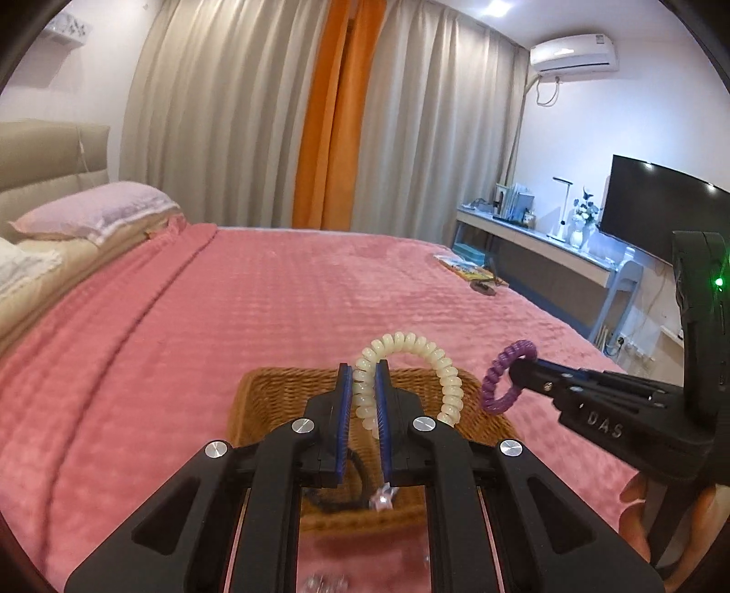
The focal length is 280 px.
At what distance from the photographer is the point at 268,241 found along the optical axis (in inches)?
40.69

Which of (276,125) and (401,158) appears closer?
(276,125)

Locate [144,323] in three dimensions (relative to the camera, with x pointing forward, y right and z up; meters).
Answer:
(0.414, -0.421, -0.041)

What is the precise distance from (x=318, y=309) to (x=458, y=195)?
1.92m

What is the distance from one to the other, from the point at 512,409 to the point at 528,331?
0.34 metres

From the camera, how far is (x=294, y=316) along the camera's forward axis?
1.779ft

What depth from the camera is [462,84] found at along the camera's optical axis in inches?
65.46

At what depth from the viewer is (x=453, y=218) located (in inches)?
84.41

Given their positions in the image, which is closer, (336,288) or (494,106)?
(336,288)

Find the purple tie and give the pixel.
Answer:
(495, 374)

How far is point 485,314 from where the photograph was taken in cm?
68.6

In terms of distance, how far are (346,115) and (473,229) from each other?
4.478 ft

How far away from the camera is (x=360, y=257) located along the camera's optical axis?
3.251 ft

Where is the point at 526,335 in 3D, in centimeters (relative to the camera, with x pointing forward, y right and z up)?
(60.9, 39.8, -8.1)

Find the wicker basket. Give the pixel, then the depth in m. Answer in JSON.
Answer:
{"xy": [256, 402], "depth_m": 0.278}

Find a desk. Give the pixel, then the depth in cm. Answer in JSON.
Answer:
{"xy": [539, 247], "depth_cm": 134.1}

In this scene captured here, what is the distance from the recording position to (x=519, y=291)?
77.18 inches

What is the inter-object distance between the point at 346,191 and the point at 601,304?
177.6 centimetres

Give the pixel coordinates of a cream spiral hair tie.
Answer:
(411, 347)

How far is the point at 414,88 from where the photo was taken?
1.62 m

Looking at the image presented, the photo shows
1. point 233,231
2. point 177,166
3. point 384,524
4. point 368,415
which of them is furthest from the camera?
point 177,166
